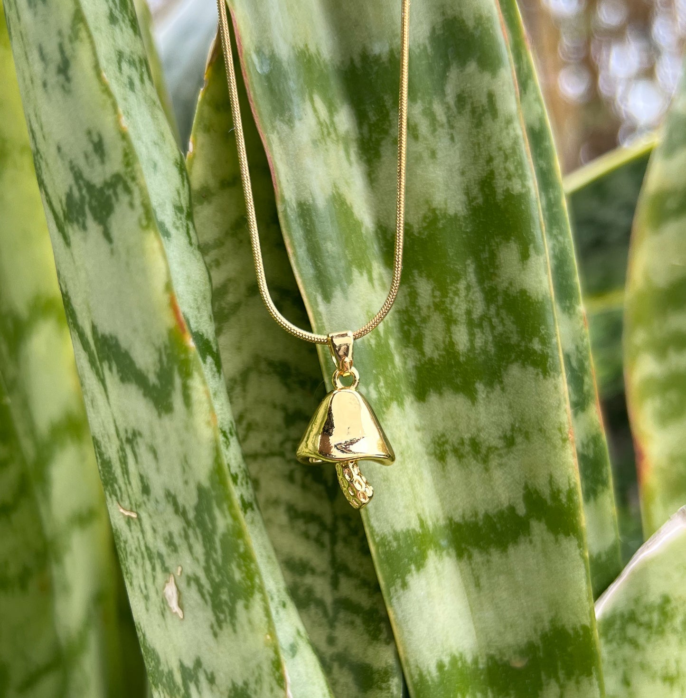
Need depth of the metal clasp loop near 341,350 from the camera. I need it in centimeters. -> approx. 13.9 centimeters
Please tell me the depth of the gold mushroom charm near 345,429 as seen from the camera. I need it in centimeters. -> approx. 13.2 centimeters
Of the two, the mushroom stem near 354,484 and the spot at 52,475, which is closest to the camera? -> the mushroom stem near 354,484
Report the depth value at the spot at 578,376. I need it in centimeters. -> approx. 16.2 centimeters
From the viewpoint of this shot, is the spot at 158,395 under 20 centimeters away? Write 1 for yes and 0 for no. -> 1
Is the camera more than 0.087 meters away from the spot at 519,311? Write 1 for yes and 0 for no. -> 1
